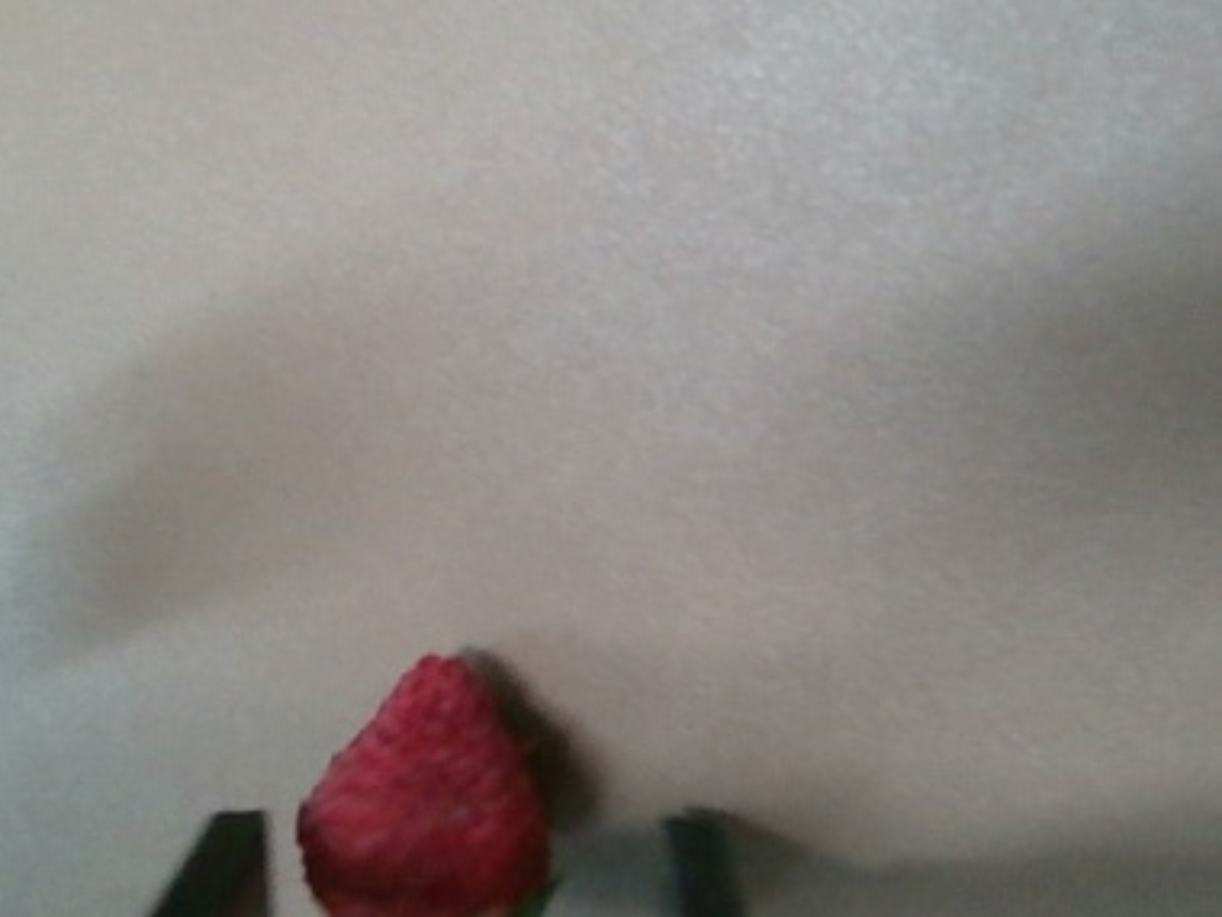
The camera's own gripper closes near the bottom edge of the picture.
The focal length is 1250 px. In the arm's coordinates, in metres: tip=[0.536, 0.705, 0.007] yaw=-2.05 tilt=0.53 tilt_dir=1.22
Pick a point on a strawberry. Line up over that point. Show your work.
Strawberry: at (426, 834)
Where the gripper would land: (469, 882)
Error right in the image ≈ 0.002 m
Error up in the image ≈ 0.013 m
Image right, in the arm's axes = (cos(yaw), sin(yaw)) = (cos(-2.05), sin(-2.05)) = (-0.461, -0.887)
Image up, in the arm's axes = (-sin(yaw), cos(yaw)) = (0.887, -0.461)
Move = error right * image right + error up * image up = 0.002 * (-0.461, -0.887) + 0.013 * (0.887, -0.461) = (0.011, -0.008) m
Target = tip + move = (0.536, 0.705) + (0.011, -0.008) = (0.547, 0.697) m
Distance to move = sqrt(0.011^2 + (-0.008)^2) = 0.014 m
Lined up before the move (within 0.02 m)? 0.014 < 0.02, so yes
